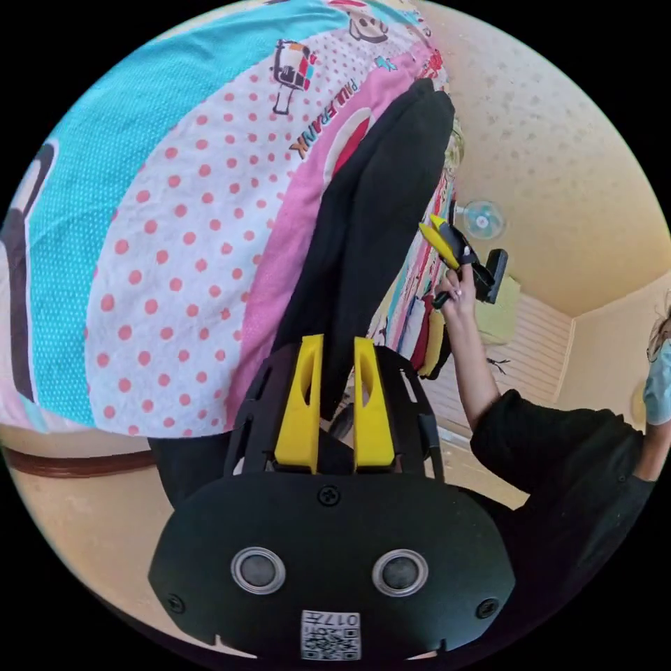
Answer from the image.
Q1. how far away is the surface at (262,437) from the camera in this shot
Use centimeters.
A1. Roughly 6.7 centimetres.

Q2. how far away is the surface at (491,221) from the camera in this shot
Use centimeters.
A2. Roughly 108.6 centimetres.

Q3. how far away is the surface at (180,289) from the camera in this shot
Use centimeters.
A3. Roughly 9.9 centimetres.

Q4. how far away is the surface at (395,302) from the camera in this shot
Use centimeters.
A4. Roughly 52.6 centimetres.

